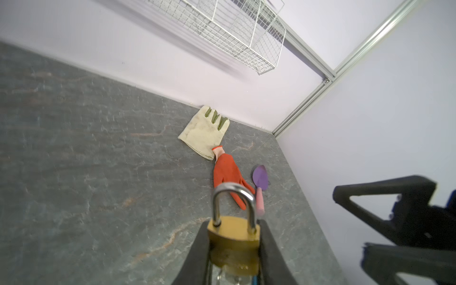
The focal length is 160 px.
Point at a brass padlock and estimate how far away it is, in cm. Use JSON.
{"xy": [233, 233], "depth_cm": 7.5}
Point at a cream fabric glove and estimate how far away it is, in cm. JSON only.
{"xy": [203, 133], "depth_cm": 56.8}
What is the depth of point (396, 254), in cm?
8.4
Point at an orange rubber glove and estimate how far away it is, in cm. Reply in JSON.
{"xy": [227, 173], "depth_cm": 50.2}
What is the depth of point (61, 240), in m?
0.246
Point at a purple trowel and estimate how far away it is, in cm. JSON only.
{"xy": [260, 174], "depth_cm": 61.1}
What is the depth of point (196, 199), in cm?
41.2
